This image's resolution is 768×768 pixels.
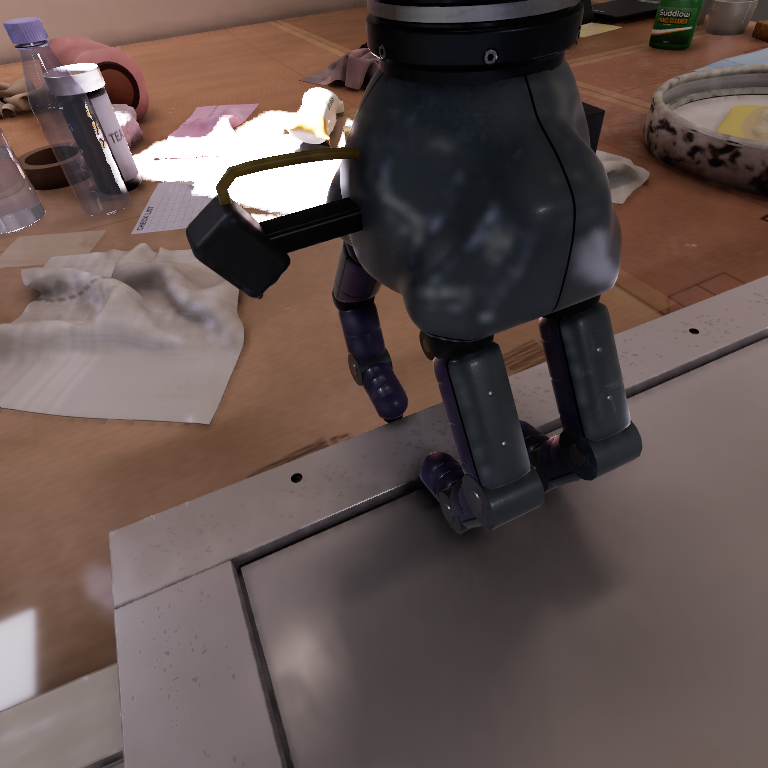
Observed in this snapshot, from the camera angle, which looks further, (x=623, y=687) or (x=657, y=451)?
(x=657, y=451)

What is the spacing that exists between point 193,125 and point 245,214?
0.889 m

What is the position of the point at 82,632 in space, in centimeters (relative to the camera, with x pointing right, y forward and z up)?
(-16.8, 28.0, -13.8)

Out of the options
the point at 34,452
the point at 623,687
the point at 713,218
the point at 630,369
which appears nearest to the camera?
the point at 623,687

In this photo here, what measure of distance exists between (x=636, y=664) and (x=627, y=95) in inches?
38.23

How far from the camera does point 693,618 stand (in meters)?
0.200

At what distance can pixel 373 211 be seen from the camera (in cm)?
15.2

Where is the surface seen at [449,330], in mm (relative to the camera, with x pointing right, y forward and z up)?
(20, 151, 16)

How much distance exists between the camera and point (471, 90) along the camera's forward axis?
0.131m

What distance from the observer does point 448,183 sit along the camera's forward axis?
0.140 meters

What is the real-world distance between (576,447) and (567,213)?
92mm

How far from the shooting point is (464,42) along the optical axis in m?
0.122

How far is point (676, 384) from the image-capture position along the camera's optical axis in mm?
291

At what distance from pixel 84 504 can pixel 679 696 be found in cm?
34.9

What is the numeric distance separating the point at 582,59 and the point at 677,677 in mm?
1212

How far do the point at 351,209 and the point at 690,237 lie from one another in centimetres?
51.4

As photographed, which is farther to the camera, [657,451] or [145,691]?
[657,451]

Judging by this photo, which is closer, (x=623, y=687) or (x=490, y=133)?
(x=490, y=133)

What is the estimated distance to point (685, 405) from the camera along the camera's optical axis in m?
0.279

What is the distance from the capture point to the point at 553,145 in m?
0.131

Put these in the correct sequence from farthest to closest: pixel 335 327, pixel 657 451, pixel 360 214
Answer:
pixel 335 327 → pixel 657 451 → pixel 360 214

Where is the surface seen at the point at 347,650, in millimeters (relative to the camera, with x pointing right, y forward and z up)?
(-14, 199, -106)

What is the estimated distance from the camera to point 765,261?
49.4 cm
